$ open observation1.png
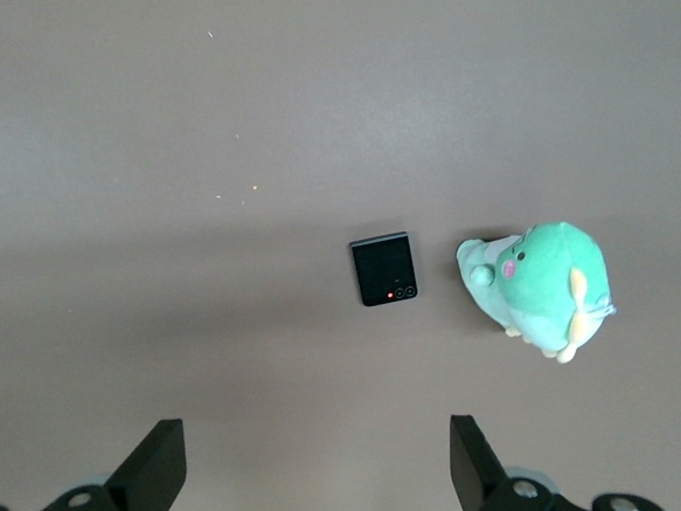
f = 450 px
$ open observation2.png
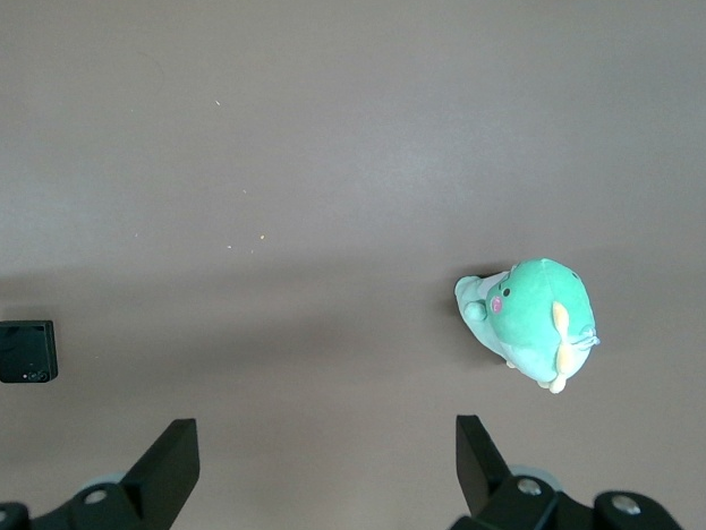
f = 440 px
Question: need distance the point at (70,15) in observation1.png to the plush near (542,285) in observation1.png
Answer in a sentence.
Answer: A straight line from the point at (70,15) in observation1.png to the plush near (542,285) in observation1.png would be 0.577 m long.

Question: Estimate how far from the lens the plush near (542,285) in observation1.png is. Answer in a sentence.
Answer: The camera sees the plush near (542,285) in observation1.png at a depth of 0.390 m.

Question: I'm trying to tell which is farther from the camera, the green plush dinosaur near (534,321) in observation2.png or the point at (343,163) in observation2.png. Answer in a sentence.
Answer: Of the green plush dinosaur near (534,321) in observation2.png and the point at (343,163) in observation2.png, the one sitting further away is the point at (343,163) in observation2.png.

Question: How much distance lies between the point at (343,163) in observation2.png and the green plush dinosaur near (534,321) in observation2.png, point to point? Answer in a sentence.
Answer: The straight-line distance between the point at (343,163) in observation2.png and the green plush dinosaur near (534,321) in observation2.png is 0.298 m.

